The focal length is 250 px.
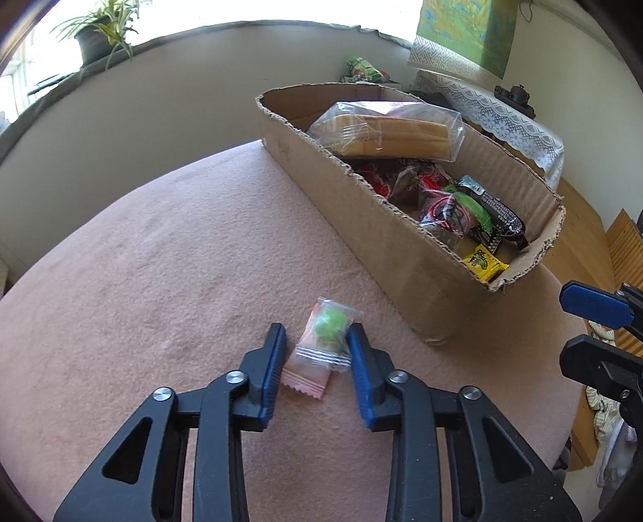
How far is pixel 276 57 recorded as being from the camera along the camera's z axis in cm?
47.6

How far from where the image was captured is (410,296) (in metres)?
0.12

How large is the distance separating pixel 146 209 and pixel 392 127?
0.21m

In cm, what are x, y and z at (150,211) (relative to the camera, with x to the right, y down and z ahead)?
(-14.5, -4.8, 17.7)

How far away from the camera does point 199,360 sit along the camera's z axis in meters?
0.11

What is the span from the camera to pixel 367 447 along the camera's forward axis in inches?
3.53

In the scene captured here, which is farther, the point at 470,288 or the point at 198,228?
the point at 198,228

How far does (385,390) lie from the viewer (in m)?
0.08

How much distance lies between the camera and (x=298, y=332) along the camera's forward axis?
0.13 meters

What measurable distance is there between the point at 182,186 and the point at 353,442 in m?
0.23

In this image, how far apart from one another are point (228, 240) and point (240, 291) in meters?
0.04

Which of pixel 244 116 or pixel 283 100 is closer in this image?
pixel 283 100

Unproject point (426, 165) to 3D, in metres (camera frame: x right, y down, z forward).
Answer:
(0.085, -0.078, 0.167)

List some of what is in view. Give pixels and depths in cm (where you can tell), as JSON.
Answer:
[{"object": "pink packet", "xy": [304, 382], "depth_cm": 10.6}, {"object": "cloth-covered table", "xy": [160, 261], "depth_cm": 14.7}, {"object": "bagged sponge cake", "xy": [386, 135], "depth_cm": 14.4}, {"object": "clear-wrapped green candy", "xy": [330, 324]}]

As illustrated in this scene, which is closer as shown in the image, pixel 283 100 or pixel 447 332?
pixel 447 332

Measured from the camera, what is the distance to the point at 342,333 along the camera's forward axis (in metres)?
0.12

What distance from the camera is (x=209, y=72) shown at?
1.344ft

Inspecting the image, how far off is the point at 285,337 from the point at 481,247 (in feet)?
0.49
